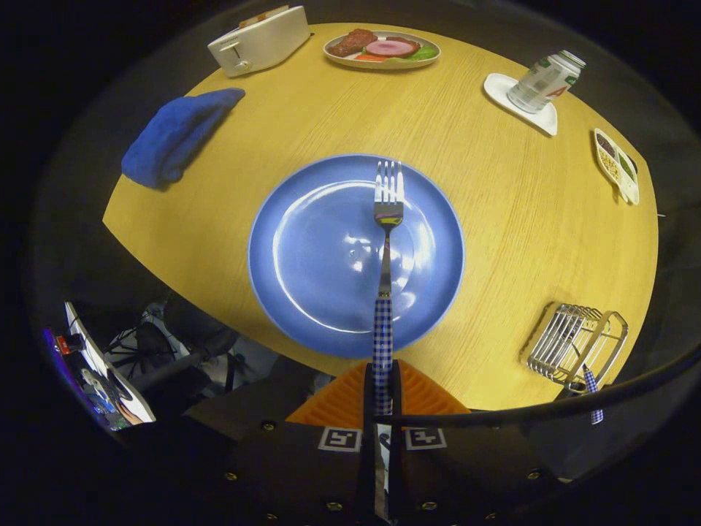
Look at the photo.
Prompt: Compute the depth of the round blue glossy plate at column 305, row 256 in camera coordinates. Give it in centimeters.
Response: ~23.4cm

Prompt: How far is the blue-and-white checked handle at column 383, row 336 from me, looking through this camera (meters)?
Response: ~0.133m

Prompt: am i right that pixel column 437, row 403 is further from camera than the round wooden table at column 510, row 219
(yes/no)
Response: No

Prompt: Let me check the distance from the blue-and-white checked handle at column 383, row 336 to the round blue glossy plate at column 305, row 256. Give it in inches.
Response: ~5.2in

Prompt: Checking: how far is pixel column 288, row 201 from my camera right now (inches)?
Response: ~8.9in

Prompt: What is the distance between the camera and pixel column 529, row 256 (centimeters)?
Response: ~21.9cm

